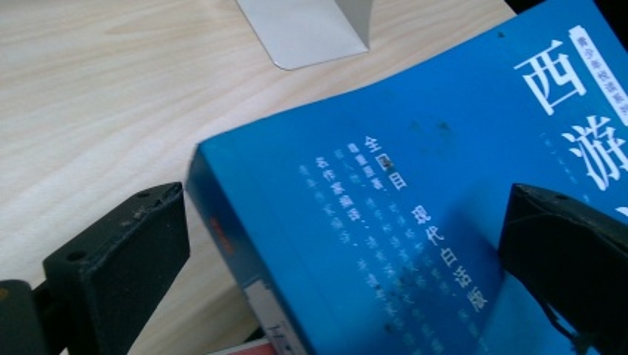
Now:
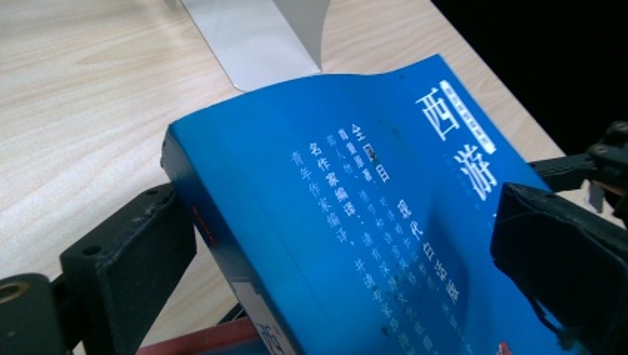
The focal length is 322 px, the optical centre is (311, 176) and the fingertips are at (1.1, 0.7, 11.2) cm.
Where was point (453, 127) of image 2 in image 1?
[575, 94]
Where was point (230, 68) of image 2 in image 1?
[269, 45]
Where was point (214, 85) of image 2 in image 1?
[252, 61]
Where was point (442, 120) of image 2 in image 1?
[556, 86]
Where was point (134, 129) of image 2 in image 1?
[165, 106]
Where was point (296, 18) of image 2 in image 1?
out of view
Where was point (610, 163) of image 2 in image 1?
out of view
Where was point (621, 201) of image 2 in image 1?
out of view
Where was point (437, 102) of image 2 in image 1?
[555, 61]
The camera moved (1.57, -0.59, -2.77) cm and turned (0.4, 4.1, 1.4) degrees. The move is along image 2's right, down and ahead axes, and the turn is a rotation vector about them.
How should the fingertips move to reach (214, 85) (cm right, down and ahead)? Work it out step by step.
Same point in image 1: (252, 61)
Lens distortion: small
With the camera's turn undone = (252, 61) rotated by (-0.4, -4.1, -1.4) degrees = (225, 63)
Parallax in y = 63 - 85 = -22 px
Pixels from centre = 63 - 176 = -113 px
Depth = (focal length × move down - pixels from centre × move ahead) / parallax = (322 × (-0.59) - (-113) × (-2.77)) / (-22) = (-189.98 - 313.01) / (-22) = -502.99 / (-22) = 22.9 cm
Right of the camera ≈ -7.0 cm
Down from the camera ≈ -6.6 cm
From the fingertips = (right, down, depth) - fingertips = (-7.0, -6.6, 22.9) - (1.1, 0.7, 11.2) = (-8.1, -7.3, 11.7) cm
Between the fingers? no
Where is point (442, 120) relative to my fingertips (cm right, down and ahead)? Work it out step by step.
Same point in image 1: (556, 86)
Lens distortion: small
With the camera's turn undone = (556, 86) rotated by (-0.4, -4.1, -1.4) degrees = (519, 87)
Parallax in x = 519 - 442 = 77 px
Pixels from centre = 519 - 311 = 208 px
Depth = (focal length × move right - pixels from centre × move ahead) / parallax = (322 × 1.57 - 208 × (-2.77)) / 77 = (505.54 - (-576.16)) / 77 = 1081.7 / 77 = 14.0 cm
Right of the camera = (x - centre x) × depth / focal length = (442 - 311) × 14.0 / 322 = 5.7 cm
Down from the camera = (y - centre y) × depth / focal length = (120 - 176) × 14.0 / 322 = -2.4 cm
From the fingertips = (right, down, depth) - fingertips = (5.7, -2.4, 14.0) - (1.1, 0.7, 11.2) = (4.6, -3.1, 2.8) cm
Between the fingers? no
